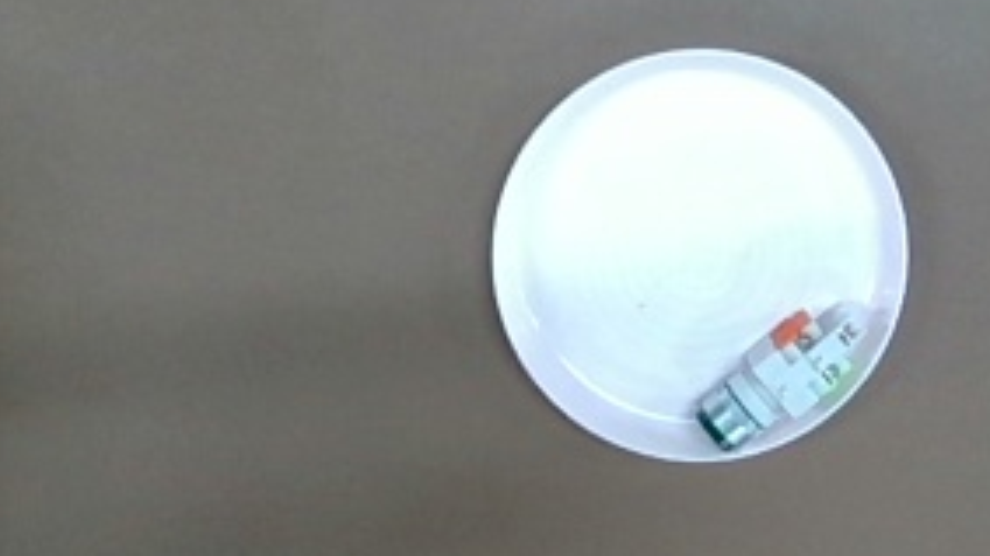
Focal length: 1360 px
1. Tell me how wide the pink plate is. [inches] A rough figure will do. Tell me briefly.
Close to 7 inches.
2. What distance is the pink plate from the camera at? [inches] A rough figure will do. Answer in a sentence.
The camera is 24 inches from the pink plate.
